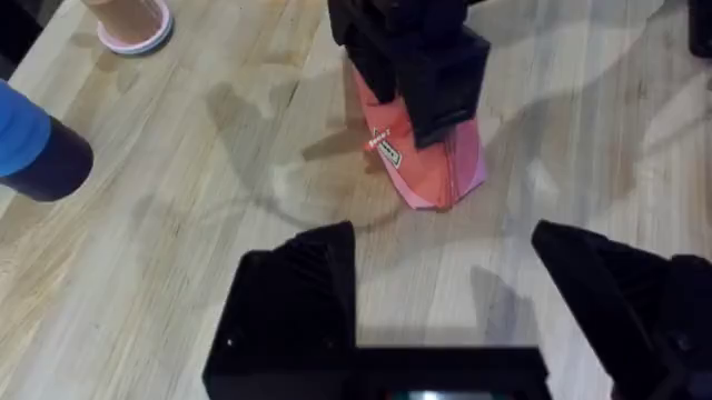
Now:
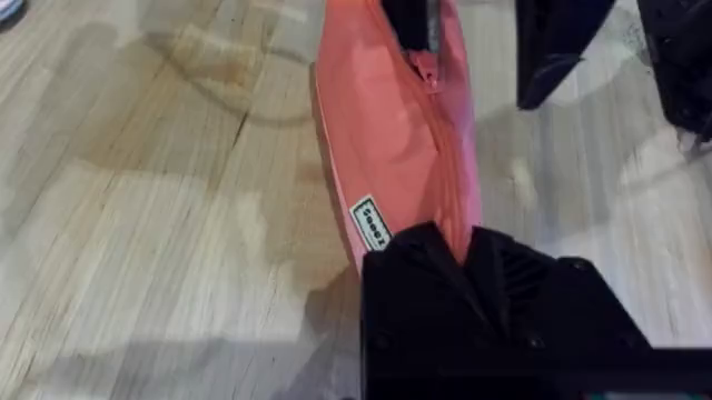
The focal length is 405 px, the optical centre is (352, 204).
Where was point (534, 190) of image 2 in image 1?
[520, 126]
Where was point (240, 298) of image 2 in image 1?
[286, 199]
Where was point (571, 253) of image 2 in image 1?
[546, 175]
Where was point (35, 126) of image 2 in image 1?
[177, 102]
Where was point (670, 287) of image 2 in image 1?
[647, 204]
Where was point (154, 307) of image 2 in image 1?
[237, 202]
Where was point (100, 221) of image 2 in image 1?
[210, 155]
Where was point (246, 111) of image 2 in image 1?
[297, 82]
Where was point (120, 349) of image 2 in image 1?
[220, 224]
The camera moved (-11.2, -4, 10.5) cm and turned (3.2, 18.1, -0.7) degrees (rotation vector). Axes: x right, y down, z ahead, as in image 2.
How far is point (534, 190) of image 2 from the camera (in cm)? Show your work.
Match in image 1: (520, 126)
Lens distortion: small
With the camera's turn undone = (520, 126) rotated by (-3.2, -18.1, 0.7) degrees = (383, 155)
Disparity in x = 383 - 534 = -151 px
Pixels from centre = 383 - 352 = 31 px
Depth = (focal length · move right - pixels from centre · move ahead) / disparity = (405 · (-11.2) - 31 · 10.5) / (-151) = (-4536 - 325.5) / (-151) = -4861.5 / (-151) = 32.2 cm
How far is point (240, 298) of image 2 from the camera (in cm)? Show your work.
Match in image 1: (286, 199)
Lens distortion: small
With the camera's turn undone = (286, 199) rotated by (-3.2, -18.1, 0.7) degrees = (142, 221)
Disparity in x = 142 - 240 = -98 px
Pixels from centre = 142 - 352 = -210 px
Depth = (focal length · move right - pixels from centre · move ahead) / disparity = (405 · (-11.2) - (-210) · 10.5) / (-98) = (-4536 - (-2205)) / (-98) = -2331 / (-98) = 23.8 cm
